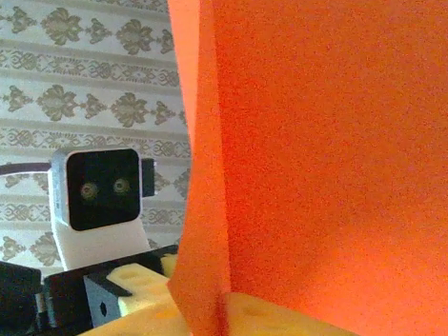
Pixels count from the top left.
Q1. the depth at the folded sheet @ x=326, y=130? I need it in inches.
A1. About 5.1 inches.

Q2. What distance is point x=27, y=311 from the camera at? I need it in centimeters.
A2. About 22.2 centimeters.

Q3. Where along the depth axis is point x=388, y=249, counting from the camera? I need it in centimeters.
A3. About 12.7 centimeters.

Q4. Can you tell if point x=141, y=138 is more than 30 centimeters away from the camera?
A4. Yes.

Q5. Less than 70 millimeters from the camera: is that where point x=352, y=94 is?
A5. No.

